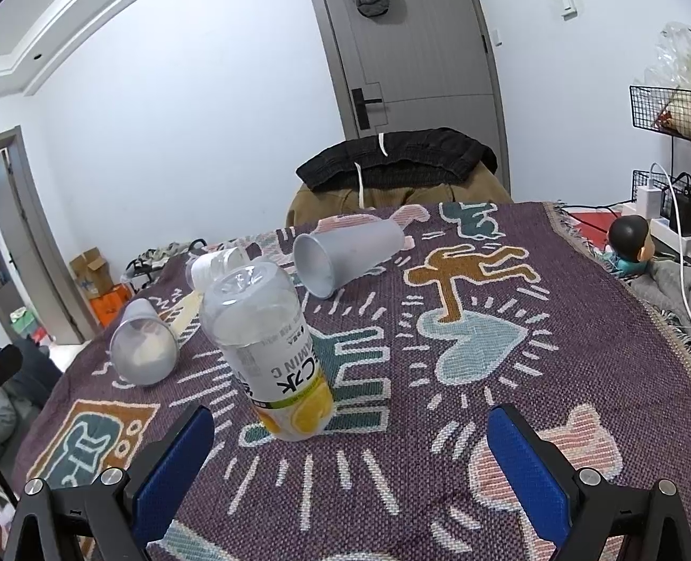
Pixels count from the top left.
What's the camera depth reading for the spot at [318, 429]?
Around 23 cm.

How far off is the spot at [197, 201] from the spot at [223, 295]?
Around 193 cm.

how far apart the spot at [602, 149] and the spot at [392, 324]
Around 97 cm.

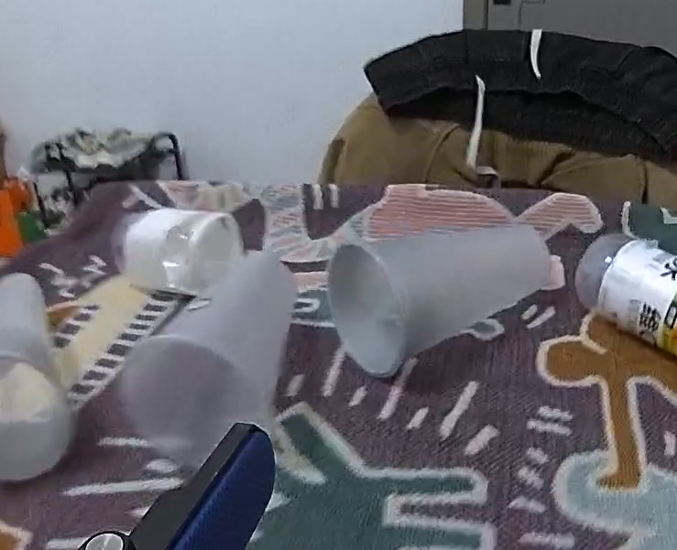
What's the camera depth reading for the spot at [518, 86]?
Around 66 cm.

How far off is the spot at [591, 412] from the spot at [220, 137]?
Around 181 cm.

how far apart the spot at [419, 437] and the spot at [114, 32]
Around 202 cm.

